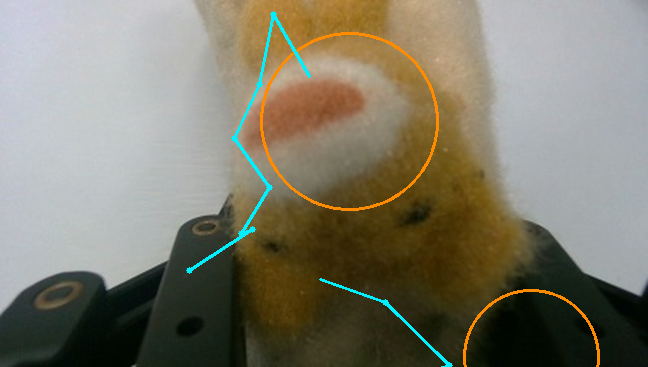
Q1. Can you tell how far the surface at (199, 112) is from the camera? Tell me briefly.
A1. About 14.0 centimetres from the camera.

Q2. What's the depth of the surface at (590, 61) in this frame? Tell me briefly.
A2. Close to 14.5 centimetres.

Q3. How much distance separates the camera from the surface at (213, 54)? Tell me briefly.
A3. I'd say 14.7 centimetres.

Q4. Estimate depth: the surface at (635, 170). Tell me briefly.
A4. It's roughly 13.5 centimetres from the lens.

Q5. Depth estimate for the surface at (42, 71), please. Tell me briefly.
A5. The depth is 14.4 centimetres.

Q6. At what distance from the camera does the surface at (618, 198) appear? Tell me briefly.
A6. It's roughly 13.3 centimetres from the lens.

